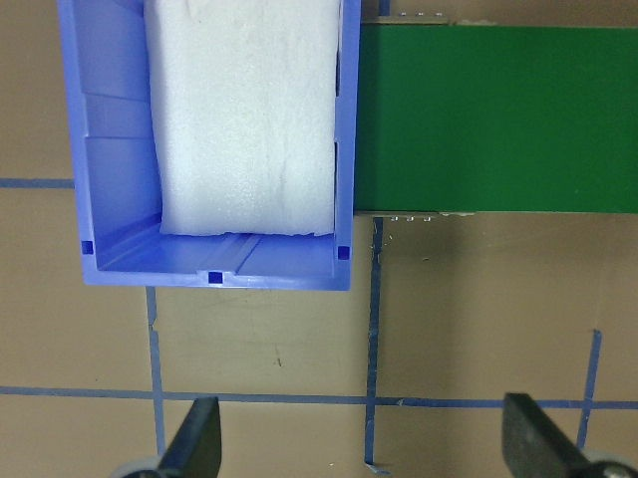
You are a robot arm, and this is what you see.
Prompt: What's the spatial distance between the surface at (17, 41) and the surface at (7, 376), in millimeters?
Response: 362 mm.

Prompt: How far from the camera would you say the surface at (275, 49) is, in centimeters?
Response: 40.8 cm.

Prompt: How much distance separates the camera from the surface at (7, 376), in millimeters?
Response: 523 mm.

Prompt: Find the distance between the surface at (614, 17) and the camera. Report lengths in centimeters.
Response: 42.6 cm.

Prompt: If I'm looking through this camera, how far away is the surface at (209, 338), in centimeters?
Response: 50.5 cm.

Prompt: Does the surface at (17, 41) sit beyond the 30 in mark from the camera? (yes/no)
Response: No.

